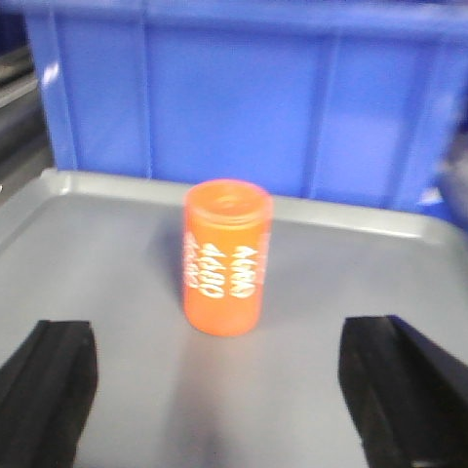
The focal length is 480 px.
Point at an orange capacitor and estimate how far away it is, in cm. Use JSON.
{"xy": [227, 257], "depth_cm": 24.9}
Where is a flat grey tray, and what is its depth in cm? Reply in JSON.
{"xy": [77, 243], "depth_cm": 35.4}
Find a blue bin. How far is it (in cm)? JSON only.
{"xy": [271, 97], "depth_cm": 36.5}
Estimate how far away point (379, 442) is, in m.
0.080
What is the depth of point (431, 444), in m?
0.072
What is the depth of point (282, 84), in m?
0.359
